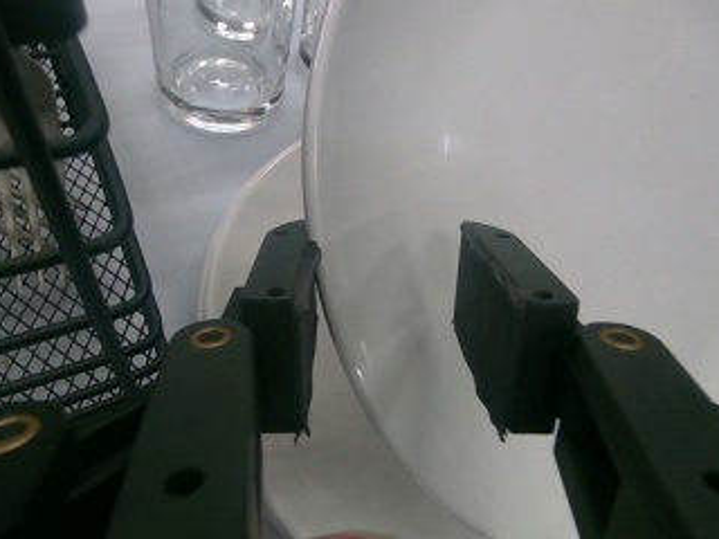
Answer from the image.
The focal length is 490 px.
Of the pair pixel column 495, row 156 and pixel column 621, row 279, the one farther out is pixel column 621, row 279.
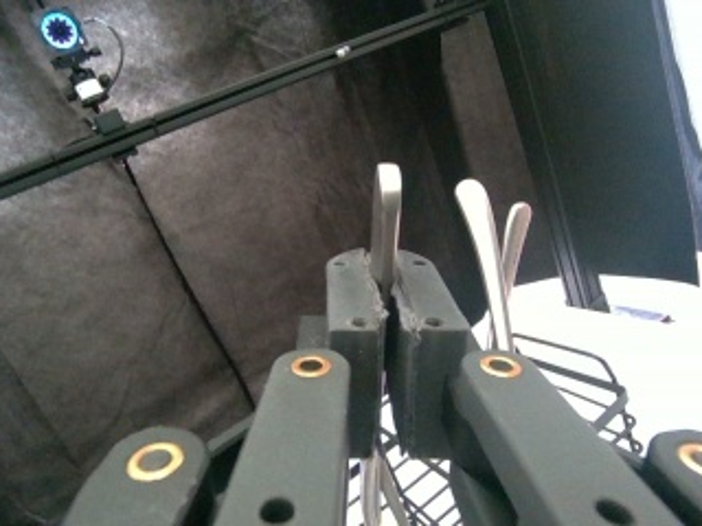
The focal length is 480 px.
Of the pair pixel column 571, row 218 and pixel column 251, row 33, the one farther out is pixel column 571, row 218.
